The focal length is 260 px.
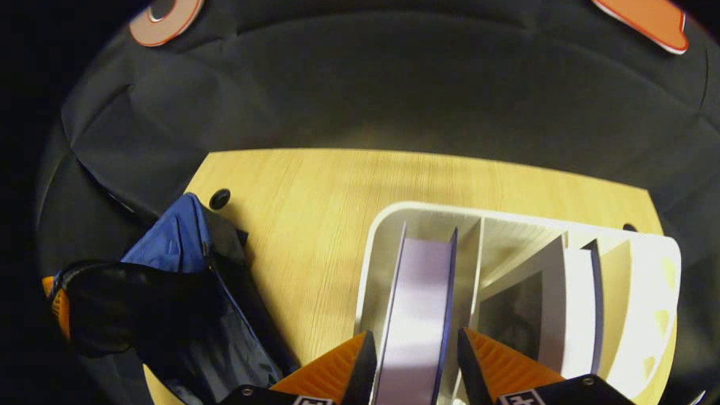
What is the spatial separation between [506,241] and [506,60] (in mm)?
231

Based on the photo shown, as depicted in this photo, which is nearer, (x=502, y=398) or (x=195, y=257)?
(x=502, y=398)

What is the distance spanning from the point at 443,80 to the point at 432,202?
0.221 m

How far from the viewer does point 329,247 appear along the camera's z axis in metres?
0.394

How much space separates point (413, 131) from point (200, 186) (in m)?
0.488

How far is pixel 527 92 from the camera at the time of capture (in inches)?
9.66

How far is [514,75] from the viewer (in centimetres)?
22.9

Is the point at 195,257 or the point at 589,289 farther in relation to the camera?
the point at 195,257

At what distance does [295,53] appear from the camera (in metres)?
0.266

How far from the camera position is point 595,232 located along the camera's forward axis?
0.157 m

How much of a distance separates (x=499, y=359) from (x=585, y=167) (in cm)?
49.3

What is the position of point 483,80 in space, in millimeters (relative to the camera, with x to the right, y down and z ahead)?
(141, -176, 253)

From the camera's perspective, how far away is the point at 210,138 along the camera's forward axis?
1.523 feet

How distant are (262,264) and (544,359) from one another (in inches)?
16.02

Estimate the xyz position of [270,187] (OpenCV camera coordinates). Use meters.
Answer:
(-0.176, -0.035, 0.476)

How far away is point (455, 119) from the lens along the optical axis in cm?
34.2

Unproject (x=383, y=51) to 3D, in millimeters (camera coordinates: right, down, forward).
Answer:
(17, -200, 248)

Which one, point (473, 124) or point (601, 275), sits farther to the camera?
point (473, 124)

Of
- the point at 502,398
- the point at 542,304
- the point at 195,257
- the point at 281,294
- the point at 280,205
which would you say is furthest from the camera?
the point at 280,205

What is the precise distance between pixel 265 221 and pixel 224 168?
8.33 inches

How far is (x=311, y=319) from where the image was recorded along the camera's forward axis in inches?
13.23

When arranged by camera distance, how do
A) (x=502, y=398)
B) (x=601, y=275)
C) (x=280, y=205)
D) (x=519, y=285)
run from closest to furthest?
(x=502, y=398)
(x=601, y=275)
(x=519, y=285)
(x=280, y=205)

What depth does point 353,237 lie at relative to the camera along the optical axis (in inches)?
15.63
